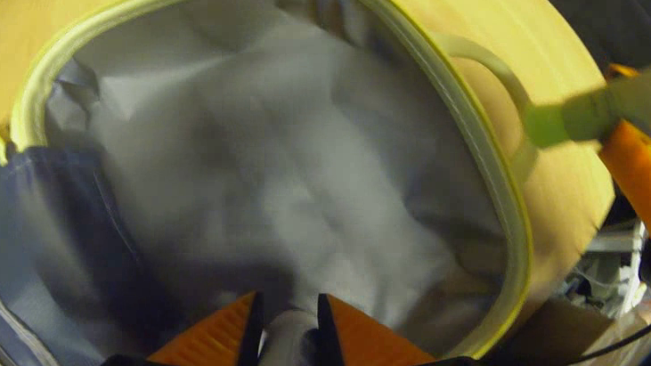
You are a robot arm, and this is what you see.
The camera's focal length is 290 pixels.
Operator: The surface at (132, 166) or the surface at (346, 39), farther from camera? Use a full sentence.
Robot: Of the surface at (132, 166) and the surface at (346, 39), the one farther from the camera is the surface at (346, 39).
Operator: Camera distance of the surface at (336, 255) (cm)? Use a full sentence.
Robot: In camera coordinates, the surface at (336, 255) has a depth of 18.1 centimeters.
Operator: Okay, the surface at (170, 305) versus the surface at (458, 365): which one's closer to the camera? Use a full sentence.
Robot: Comparing the surface at (170, 305) with the surface at (458, 365), the nearer to the camera is the surface at (458, 365).
